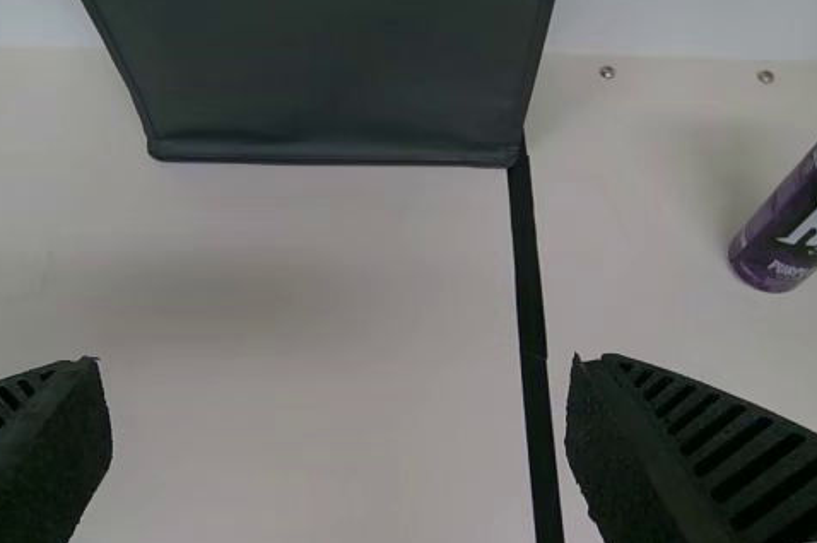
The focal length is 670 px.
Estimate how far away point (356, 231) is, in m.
0.511
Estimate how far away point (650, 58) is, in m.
0.594
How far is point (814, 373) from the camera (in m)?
0.468
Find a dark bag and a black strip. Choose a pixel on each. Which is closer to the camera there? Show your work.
Dark bag: pixel (265, 41), depth ~ 43.6 cm
Black strip: pixel (523, 222), depth ~ 51.7 cm
Comparison: 43.6 < 51.7
Closer to the camera: dark bag
